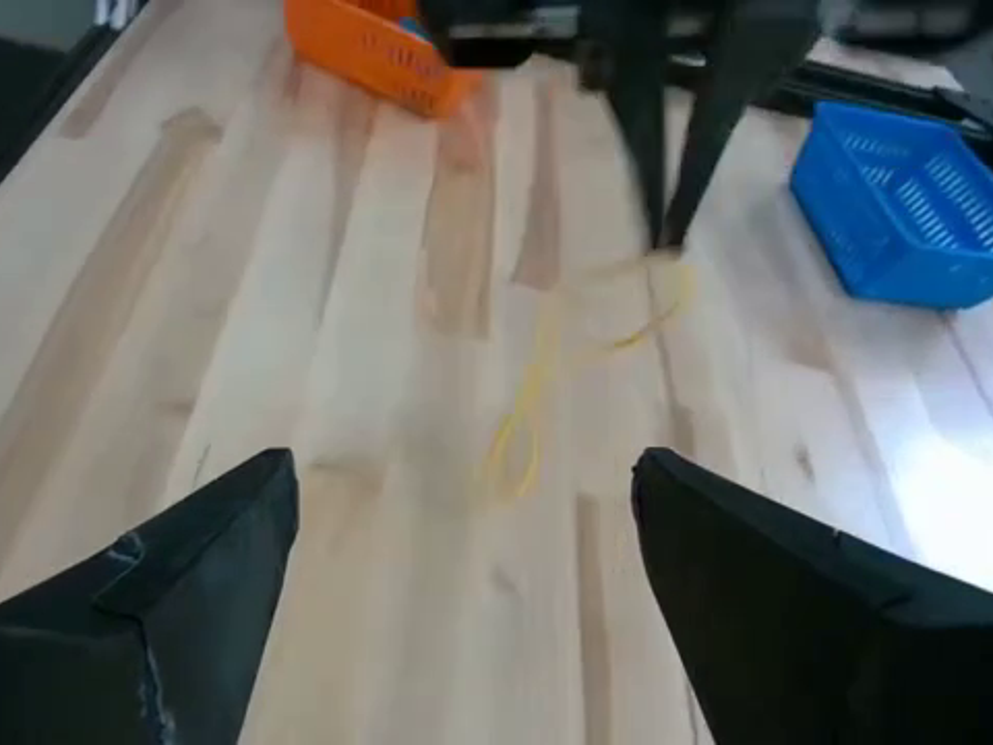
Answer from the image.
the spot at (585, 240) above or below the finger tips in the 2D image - Above.
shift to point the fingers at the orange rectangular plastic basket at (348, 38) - Left 5.5 cm / up 10.4 cm.
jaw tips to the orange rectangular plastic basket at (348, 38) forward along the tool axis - 40.9 cm.
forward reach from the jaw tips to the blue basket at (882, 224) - 32.1 cm.
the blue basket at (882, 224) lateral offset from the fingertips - Right 27.8 cm.
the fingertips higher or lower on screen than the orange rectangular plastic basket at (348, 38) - Lower.
